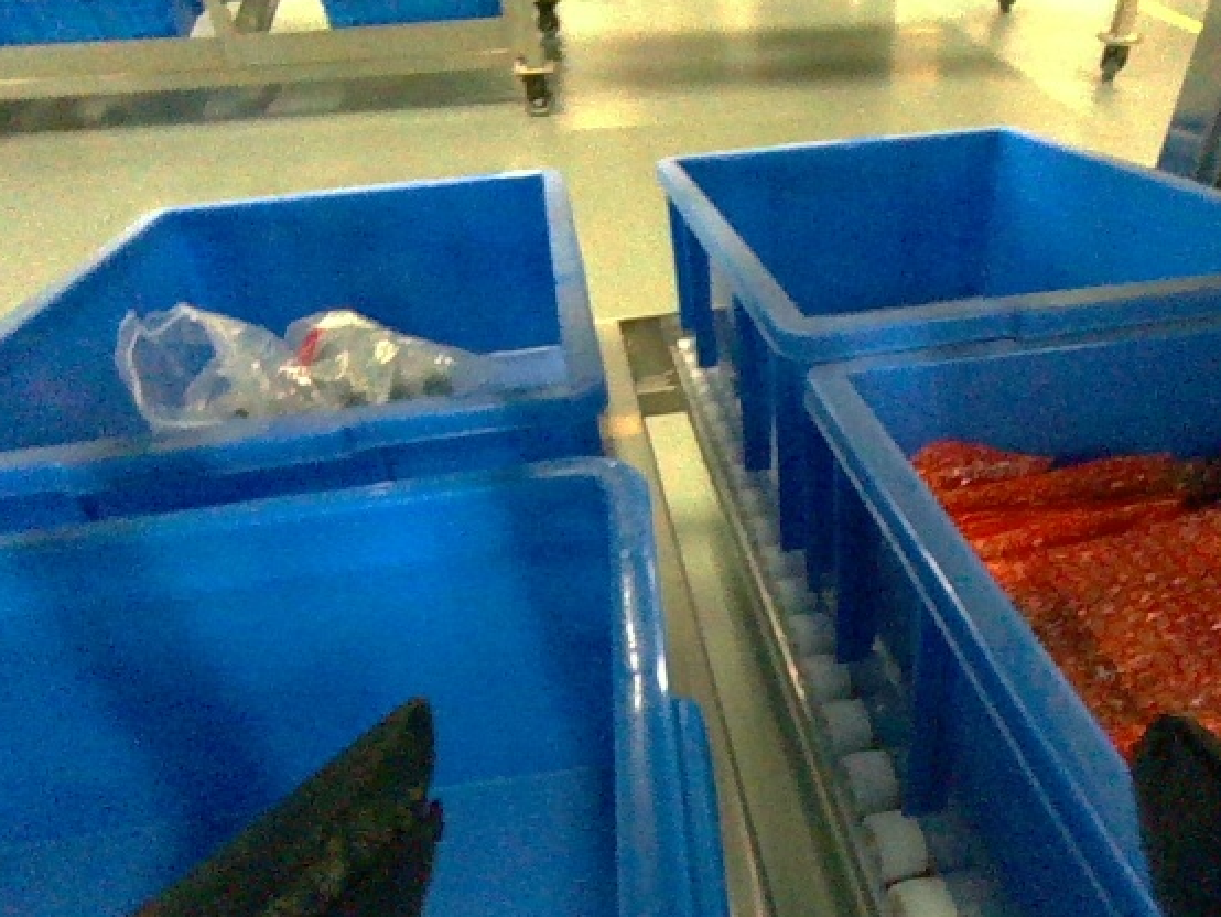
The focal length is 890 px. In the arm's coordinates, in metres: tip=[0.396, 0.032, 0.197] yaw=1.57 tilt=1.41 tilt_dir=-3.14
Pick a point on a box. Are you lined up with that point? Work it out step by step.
Box: at (638, 682)
Going straight down, the gripper lands: below the image
Error right in the image: about -0.035 m
Error up in the image: about 0.096 m
Image right, in the arm's axes = (cos(yaw), sin(yaw)) = (cos(1.57), sin(1.57)) = (0.001, 1.000)
Image up, in the arm's axes = (-sin(yaw), cos(yaw)) = (-1.000, 0.001)
Move = error right * image right + error up * image up = -0.035 * (0.001, 1.000) + 0.096 * (-1.000, 0.001) = (-0.096, -0.035) m
Goal = tip + move = (0.396, 0.032) + (-0.096, -0.035) = (0.300, -0.003) m
Length of the move = sqrt((-0.096)^2 + (-0.035)^2) = 0.102 m
Lined up (within 0.02 m)? 0.102 >= 0.02, so no
